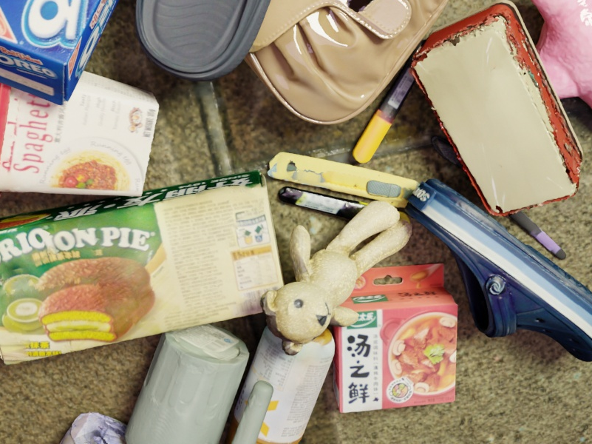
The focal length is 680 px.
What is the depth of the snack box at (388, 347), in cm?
64.2
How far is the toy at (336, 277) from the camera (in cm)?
57.7
